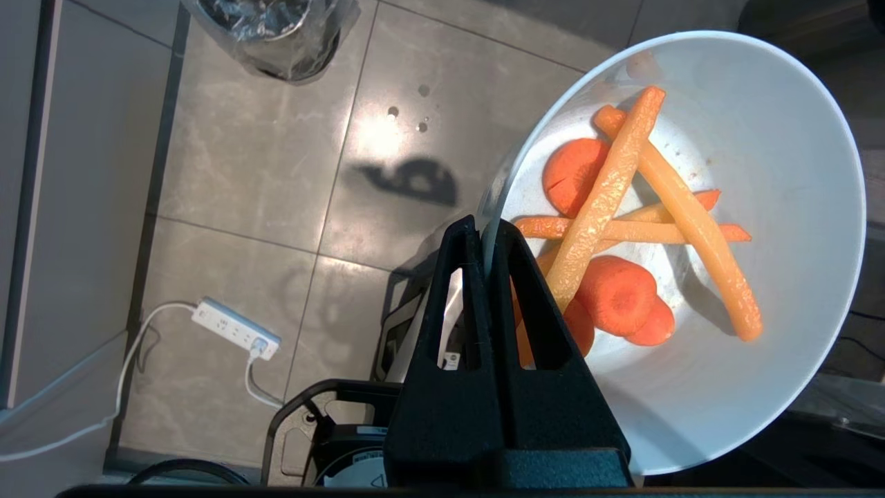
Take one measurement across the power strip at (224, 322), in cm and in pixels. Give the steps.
Physical size ≈ 20.7 cm
Edge pixels: (197, 307), (276, 350)
Size in the image = sqrt((276 - 197)^2 + (350 - 307)^2) = 90 px
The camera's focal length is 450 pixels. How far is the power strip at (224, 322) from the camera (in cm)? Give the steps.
Distance from the camera = focal length * physical size / size in the image = 450 * 20.7 / 90 = 103.5 cm
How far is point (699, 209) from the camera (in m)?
0.14
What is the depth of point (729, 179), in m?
0.16
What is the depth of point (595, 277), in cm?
15.5
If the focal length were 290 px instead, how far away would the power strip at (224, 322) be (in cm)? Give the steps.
Distance from the camera = focal length * physical size / size in the image = 290 * 20.7 / 90 = 66.7 cm
